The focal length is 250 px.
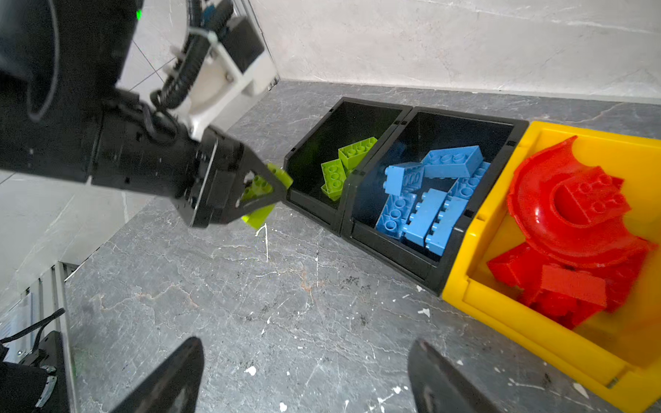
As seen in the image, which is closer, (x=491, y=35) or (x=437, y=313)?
(x=437, y=313)

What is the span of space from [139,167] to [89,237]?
0.597 m

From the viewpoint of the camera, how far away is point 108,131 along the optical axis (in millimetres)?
141

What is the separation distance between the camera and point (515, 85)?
43.5 cm

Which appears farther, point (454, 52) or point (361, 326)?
point (454, 52)

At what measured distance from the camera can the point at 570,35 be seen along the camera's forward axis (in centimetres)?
36.2

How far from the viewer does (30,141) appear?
0.385ft

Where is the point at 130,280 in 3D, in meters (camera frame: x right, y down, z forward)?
(-0.363, 0.126, 0.413)

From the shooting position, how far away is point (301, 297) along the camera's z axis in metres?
0.305

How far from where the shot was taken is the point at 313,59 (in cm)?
64.4

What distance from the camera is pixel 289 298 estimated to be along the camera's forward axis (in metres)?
0.308

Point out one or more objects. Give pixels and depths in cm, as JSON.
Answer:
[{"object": "yellow bin", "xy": [535, 331], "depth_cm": 19.9}]

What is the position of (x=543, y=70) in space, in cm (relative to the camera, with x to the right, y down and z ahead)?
(31.3, -18.9, 40.2)

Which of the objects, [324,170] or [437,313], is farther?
[324,170]

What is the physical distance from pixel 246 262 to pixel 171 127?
0.233m

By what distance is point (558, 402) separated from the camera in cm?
20.4

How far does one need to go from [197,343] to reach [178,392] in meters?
0.019

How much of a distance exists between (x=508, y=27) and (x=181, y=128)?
46.6 centimetres
